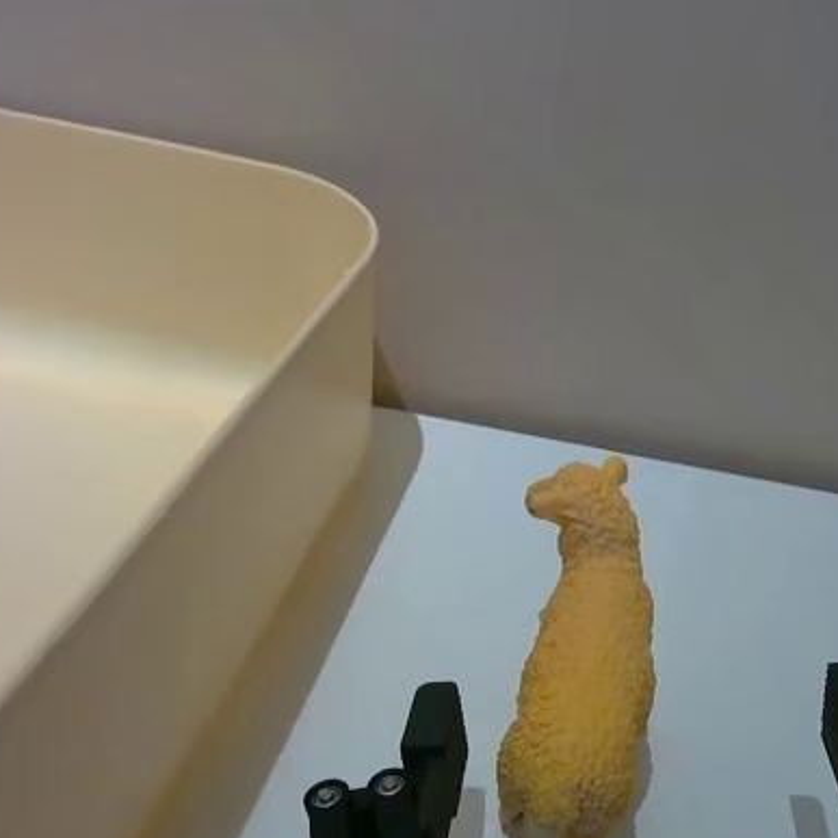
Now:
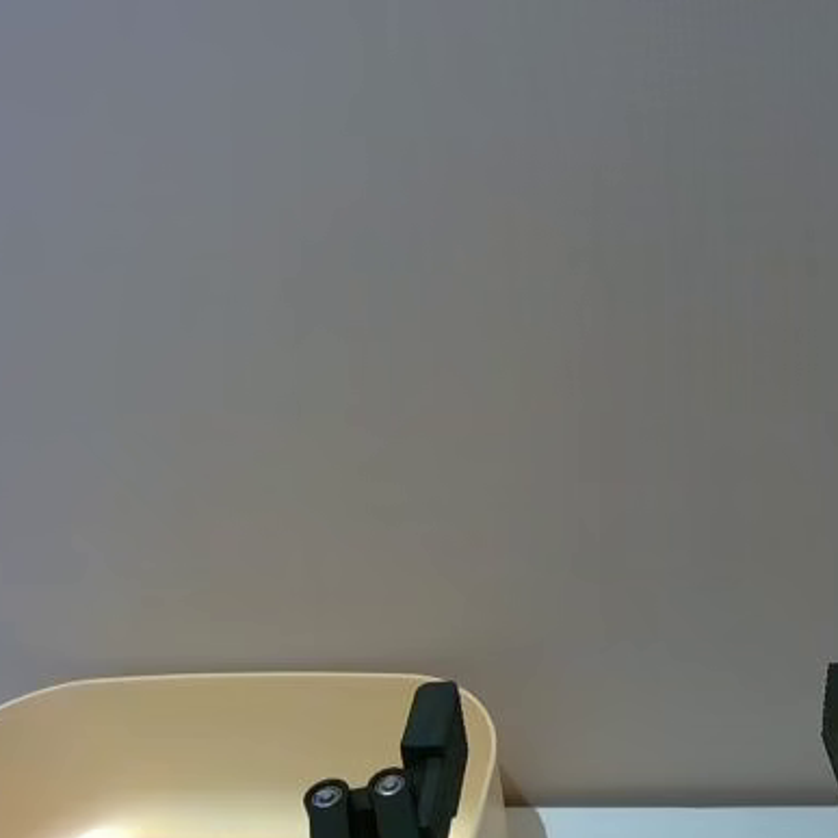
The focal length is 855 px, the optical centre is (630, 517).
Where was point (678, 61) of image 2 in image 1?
out of view
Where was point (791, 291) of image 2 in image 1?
out of view
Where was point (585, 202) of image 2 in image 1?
out of view
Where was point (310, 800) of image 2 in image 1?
on the gripper
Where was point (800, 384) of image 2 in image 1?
out of view
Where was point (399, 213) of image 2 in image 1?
out of view
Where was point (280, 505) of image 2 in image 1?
out of view
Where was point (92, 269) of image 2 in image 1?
out of view
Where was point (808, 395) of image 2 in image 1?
out of view
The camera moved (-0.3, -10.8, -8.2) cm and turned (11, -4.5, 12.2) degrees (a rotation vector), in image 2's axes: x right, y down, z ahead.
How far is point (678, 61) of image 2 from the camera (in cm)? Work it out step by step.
Same point in image 1: out of view, so can't triangulate
Estimated depth ≈ 26.5 cm
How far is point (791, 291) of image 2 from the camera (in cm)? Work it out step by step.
Same point in image 1: out of view, so can't triangulate
Estimated depth ≈ 29.8 cm
